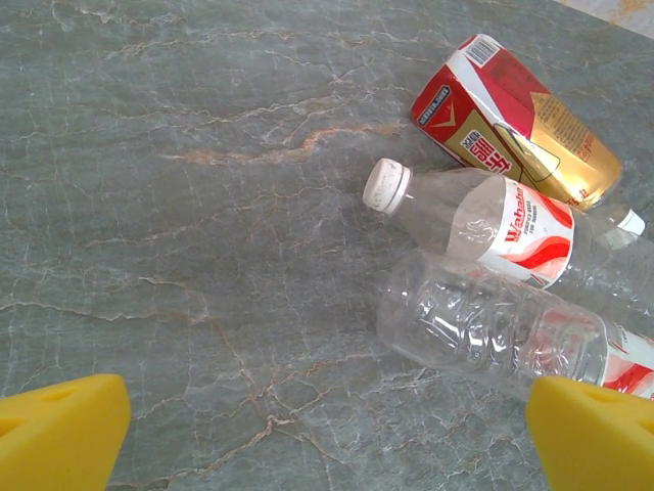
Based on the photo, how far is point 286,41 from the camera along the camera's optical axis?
0.312 meters

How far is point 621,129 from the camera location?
0.400 m

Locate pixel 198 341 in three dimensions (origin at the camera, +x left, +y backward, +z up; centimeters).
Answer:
(6.6, -21.4, -5.1)

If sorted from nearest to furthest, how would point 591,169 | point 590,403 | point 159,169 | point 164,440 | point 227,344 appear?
point 590,403, point 164,440, point 227,344, point 159,169, point 591,169

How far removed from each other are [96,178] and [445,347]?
21.3 centimetres

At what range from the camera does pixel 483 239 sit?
228 millimetres

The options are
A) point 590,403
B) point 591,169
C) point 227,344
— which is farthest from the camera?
point 591,169

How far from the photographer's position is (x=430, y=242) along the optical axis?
9.69 inches

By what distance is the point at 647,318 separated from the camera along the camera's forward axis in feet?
0.811

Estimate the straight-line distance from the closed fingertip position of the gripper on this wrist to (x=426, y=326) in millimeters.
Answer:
114

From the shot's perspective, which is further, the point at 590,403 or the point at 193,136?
the point at 193,136

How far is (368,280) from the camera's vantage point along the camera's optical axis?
0.257 metres

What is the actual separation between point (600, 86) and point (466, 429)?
38.8 centimetres

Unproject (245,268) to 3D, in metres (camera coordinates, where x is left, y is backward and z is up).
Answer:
(0.045, -0.237, -0.013)

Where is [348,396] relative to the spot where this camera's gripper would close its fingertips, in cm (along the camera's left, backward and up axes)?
(-1.4, -13.3, -5.0)

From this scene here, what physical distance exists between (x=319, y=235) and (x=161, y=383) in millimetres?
123

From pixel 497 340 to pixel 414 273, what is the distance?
5.2cm

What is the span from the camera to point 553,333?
0.206m

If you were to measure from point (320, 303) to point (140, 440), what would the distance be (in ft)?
0.380

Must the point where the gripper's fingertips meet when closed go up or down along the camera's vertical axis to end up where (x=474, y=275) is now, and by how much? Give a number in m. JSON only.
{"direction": "up", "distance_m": 0.019}

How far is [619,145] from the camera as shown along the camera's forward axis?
388 mm

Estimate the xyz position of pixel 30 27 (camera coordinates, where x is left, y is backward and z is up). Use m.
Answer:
(0.185, -0.253, 0.139)

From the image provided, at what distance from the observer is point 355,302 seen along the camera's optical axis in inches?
9.79

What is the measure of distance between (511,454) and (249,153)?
0.817ft

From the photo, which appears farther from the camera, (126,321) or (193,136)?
(193,136)

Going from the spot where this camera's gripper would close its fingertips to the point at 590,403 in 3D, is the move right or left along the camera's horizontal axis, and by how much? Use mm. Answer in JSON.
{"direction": "right", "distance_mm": 49}

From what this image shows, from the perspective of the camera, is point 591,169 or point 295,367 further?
point 591,169
